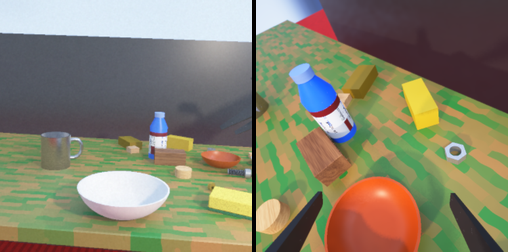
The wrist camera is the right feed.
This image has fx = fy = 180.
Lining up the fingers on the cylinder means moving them 16 cm left and 9 cm down.
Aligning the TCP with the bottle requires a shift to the left.
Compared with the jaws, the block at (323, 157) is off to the left.
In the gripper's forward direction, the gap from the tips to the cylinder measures 9 cm.
